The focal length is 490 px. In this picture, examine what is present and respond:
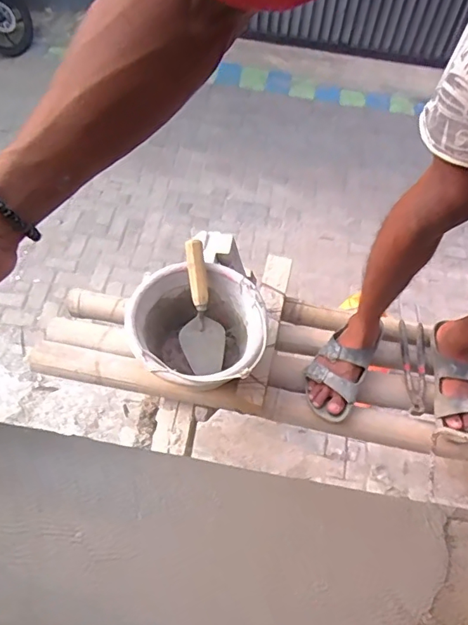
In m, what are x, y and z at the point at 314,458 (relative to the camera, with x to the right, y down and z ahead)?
(0.393, 0.717, 2.361)

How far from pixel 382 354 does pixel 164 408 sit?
467 millimetres

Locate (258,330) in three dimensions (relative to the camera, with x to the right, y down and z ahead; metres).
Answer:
(0.045, 0.036, 0.880)

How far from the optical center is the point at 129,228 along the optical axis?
112.63 inches

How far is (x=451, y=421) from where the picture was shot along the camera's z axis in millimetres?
912

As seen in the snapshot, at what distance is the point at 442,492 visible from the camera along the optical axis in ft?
7.385

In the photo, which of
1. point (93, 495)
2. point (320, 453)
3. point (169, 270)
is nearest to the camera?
point (93, 495)

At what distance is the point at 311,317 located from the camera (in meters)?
1.085

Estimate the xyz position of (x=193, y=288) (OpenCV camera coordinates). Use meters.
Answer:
(-0.075, -0.040, 0.917)

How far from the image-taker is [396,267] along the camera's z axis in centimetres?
78.4

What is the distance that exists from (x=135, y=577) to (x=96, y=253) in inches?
100.69

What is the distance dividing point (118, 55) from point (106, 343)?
729 mm

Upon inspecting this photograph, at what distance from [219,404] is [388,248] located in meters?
0.436

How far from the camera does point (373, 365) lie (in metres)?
1.014

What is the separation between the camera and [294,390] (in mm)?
982

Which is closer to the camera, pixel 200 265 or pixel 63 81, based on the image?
pixel 63 81

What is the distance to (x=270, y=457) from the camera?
7.919 ft

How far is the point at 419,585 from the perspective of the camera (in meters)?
0.363

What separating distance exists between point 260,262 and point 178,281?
1.973m

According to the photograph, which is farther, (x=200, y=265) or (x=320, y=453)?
(x=320, y=453)

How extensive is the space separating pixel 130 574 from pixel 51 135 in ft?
1.061

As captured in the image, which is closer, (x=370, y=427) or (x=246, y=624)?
(x=246, y=624)

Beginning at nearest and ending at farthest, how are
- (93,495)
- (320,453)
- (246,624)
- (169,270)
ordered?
(246,624) → (93,495) → (169,270) → (320,453)
